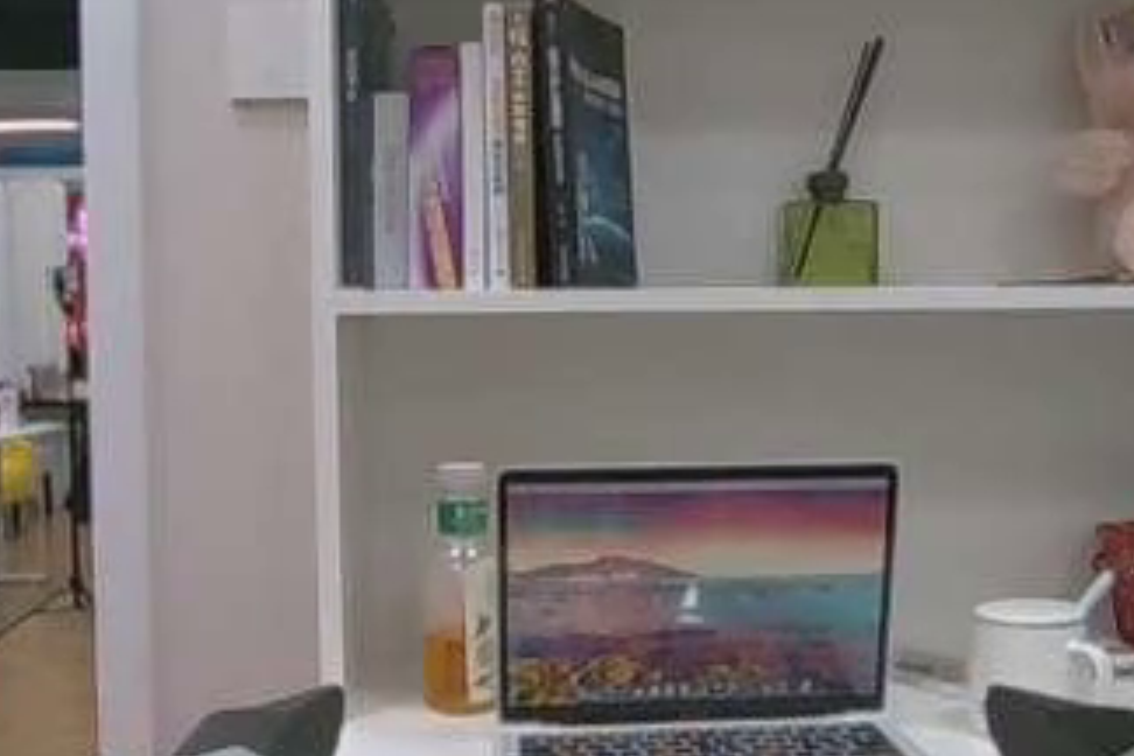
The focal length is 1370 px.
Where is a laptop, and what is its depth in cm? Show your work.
Location: (687, 607)
Opposite edges: (503, 651), (888, 646)
Size in pixels = sqrt((888 - 503)**2 + (651 - 646)**2) = 385 px
True size ~ 28.5 cm
Depth = focal length * true size / size in pixels = 1370 * 28.5 / 385 = 101.4 cm
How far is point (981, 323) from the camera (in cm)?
131.7
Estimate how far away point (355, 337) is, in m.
1.168
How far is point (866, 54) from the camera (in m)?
1.282
